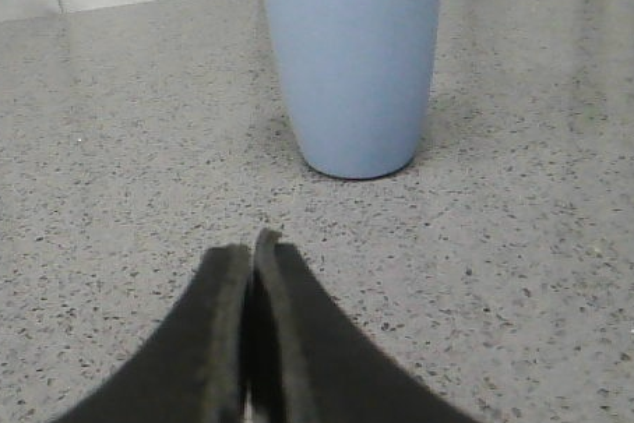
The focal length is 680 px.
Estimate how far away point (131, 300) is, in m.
0.250
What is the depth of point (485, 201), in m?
0.284
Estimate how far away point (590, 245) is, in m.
0.250
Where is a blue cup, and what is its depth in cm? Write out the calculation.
Position in the image: (356, 42)
Opposite edges: (273, 47), (435, 47)
Apparent size = 435 - 273 = 162 px
Actual size: about 6.8 cm
Distance from the camera = focal length * actual size / apparent size = 680 * 6.8 / 162 = 28.5 cm
